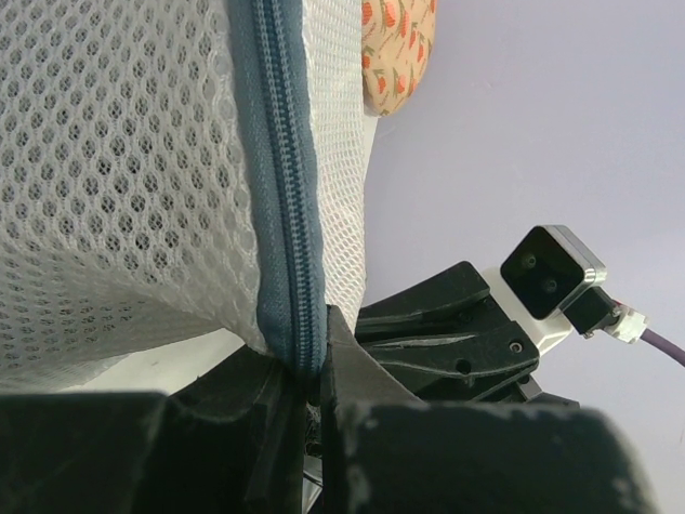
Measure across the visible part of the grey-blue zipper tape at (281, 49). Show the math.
Actual size ≈ 1.2 cm
Opposite edges: (251, 188), (317, 182)
Size in the image = √((317 − 251)² + (188 − 182)²) = 66 px
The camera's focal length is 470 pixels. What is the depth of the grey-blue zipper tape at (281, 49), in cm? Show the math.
Distance = focal length × actual size ÷ size in the image = 470 × 1.2 ÷ 66 = 8.5 cm
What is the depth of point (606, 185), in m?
0.627
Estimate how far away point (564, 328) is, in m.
0.258
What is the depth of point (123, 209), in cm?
9.1
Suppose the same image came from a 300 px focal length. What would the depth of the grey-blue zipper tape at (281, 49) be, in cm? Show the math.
Distance = focal length × actual size ÷ size in the image = 300 × 1.2 ÷ 66 = 5.5 cm
